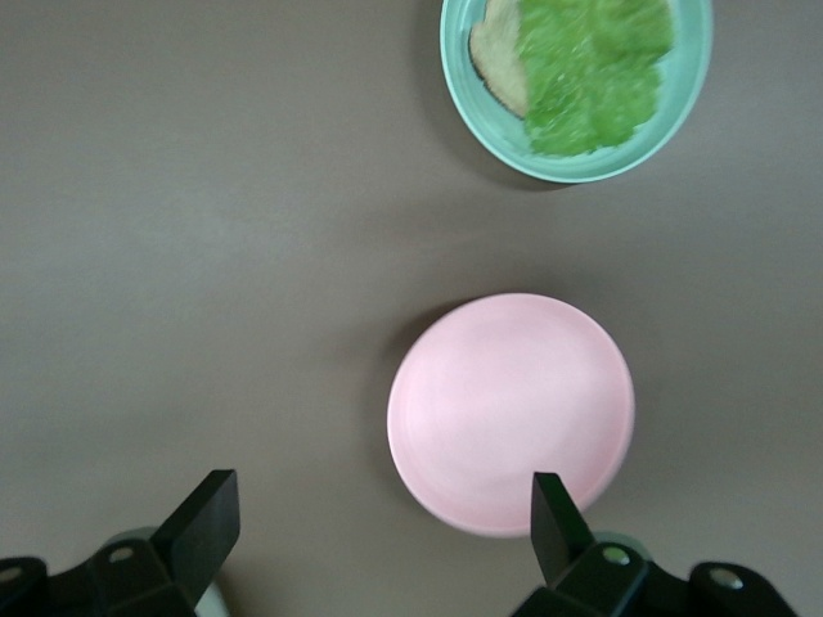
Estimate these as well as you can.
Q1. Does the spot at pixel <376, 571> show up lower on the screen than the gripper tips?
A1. Yes.

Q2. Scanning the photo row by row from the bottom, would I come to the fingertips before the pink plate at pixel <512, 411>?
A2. Yes.

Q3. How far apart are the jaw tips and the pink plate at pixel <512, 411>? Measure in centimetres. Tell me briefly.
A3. I estimate 27.3 centimetres.

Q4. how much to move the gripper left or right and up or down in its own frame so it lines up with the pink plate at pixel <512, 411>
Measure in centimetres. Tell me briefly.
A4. It's 9.2 centimetres right and 4.3 centimetres down.

